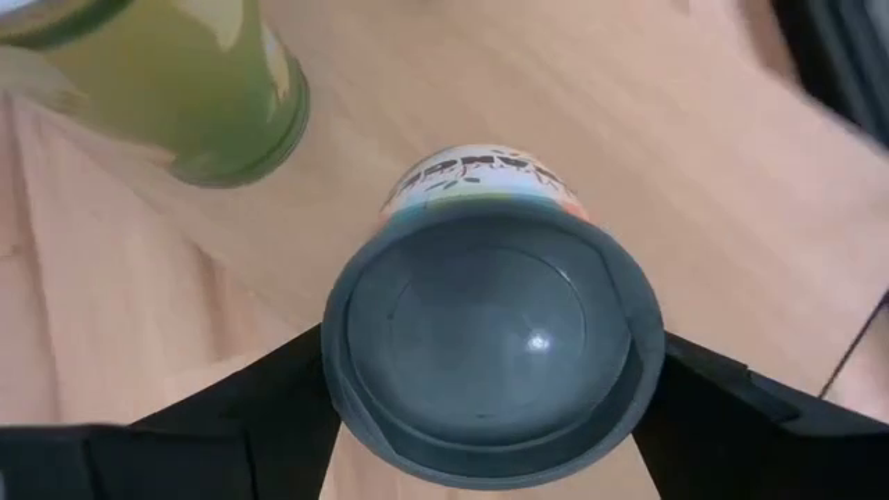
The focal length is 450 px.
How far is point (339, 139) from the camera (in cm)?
17.5
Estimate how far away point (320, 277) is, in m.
0.168
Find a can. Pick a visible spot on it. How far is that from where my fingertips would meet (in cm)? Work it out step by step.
Where the fingertips would meet: pixel (484, 330), depth: about 10.9 cm
Can: pixel (492, 327), depth: about 8.6 cm
Forward = object depth - fingertip depth = 8.6 - 10.9 = -2.3 cm
Right of the fingertips: about -0.1 cm
Down from the fingertips: about -0.5 cm
Straight-line distance = sqrt(forward^2 + right^2 + down^2) = sqrt((-2.3)^2 + (-0.1)^2 + (-0.5)^2) = 2.4 cm
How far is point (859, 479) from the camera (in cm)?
4.9
